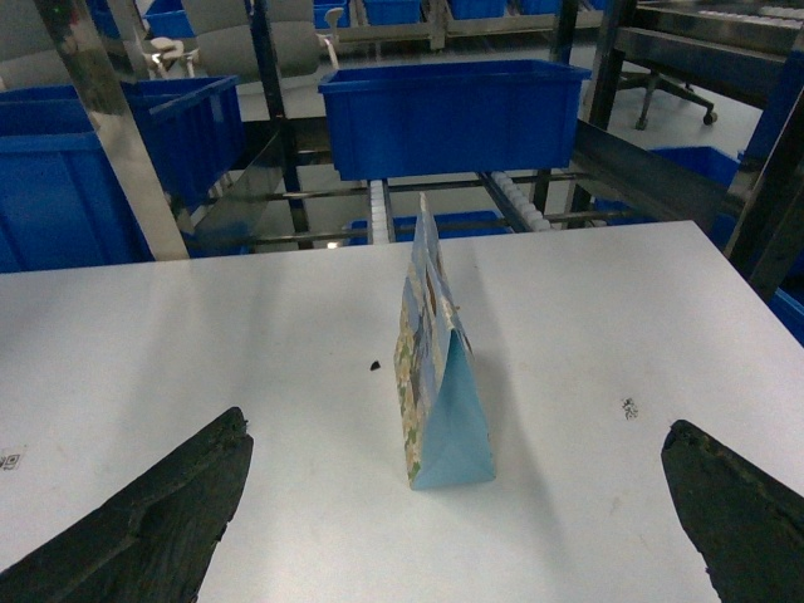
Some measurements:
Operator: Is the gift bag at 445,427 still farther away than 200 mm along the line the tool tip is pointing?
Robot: nope
